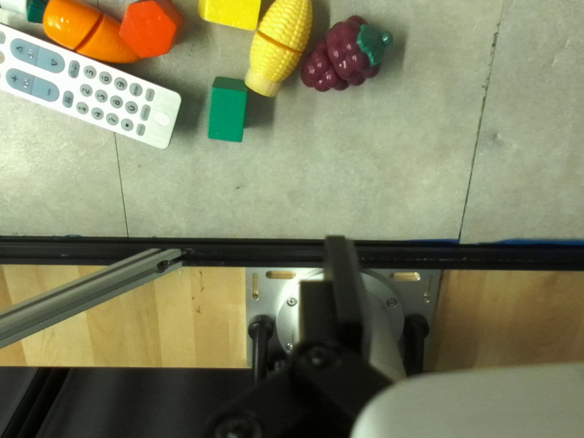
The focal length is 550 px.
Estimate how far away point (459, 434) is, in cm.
7.2
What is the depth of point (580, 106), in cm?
45.2
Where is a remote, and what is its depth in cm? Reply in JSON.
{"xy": [38, 71], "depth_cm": 41.7}
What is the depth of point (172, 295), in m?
0.543
